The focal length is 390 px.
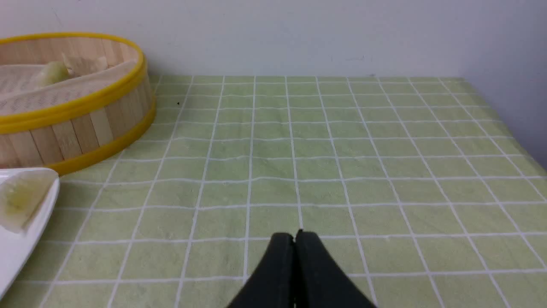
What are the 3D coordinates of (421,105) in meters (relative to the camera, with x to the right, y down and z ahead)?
(0.190, -0.075, 0.527)

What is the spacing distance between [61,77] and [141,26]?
132 millimetres

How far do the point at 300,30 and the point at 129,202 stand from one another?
349 mm

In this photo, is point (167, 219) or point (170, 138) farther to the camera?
point (170, 138)

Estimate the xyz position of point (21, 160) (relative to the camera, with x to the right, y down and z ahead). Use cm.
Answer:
(-25.1, 0.0, 37.5)

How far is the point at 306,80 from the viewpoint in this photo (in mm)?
595

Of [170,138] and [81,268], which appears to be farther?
[170,138]

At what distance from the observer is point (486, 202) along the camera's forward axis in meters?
0.367

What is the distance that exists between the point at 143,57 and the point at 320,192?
279 mm

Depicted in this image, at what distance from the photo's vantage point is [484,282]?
11.53 inches

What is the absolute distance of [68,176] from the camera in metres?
0.397

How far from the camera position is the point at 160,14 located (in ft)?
1.817

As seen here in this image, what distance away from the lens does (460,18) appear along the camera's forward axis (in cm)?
55.2

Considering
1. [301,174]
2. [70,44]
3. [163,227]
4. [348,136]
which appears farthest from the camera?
[70,44]

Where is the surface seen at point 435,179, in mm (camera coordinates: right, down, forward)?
(157, 18, 397)

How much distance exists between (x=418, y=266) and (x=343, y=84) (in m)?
0.343

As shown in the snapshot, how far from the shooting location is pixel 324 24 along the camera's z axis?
56.0 cm

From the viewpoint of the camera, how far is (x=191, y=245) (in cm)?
32.0

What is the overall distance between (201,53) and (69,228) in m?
0.340

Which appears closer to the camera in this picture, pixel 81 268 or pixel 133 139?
pixel 81 268

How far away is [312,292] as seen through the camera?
82 millimetres

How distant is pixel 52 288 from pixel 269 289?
0.270 meters

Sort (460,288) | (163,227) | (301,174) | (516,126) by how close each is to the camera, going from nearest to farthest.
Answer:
(460,288)
(163,227)
(301,174)
(516,126)
